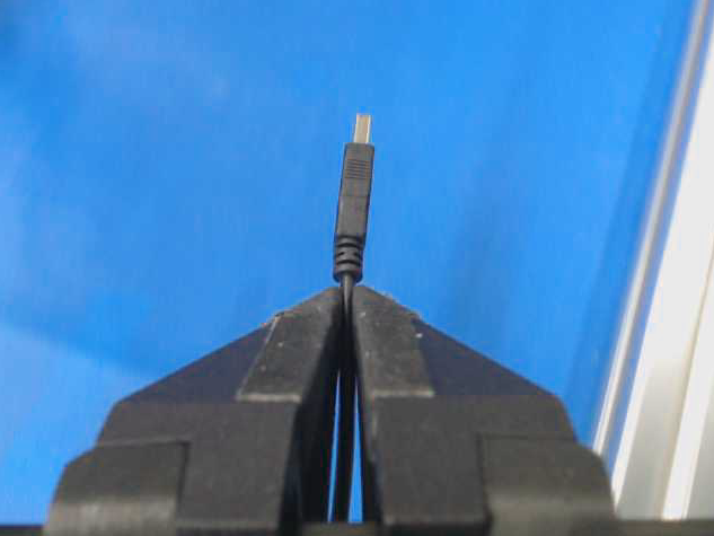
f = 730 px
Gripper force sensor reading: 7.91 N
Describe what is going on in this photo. A dark two-fingered gripper is pinching a thin black cable, with its connector sticking up past the fingertips and its metal end pointing away. Behind it is a bright blue surface, with pale whitish-silver strips running along the right side.
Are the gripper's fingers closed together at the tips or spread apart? Closed together at the tips
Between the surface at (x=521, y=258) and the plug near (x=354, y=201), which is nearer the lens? plug near (x=354, y=201)
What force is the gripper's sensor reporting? 7.91 N
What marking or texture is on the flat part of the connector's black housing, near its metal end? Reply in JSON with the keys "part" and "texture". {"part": "black connector housing", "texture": "fine raised ridges across it"}
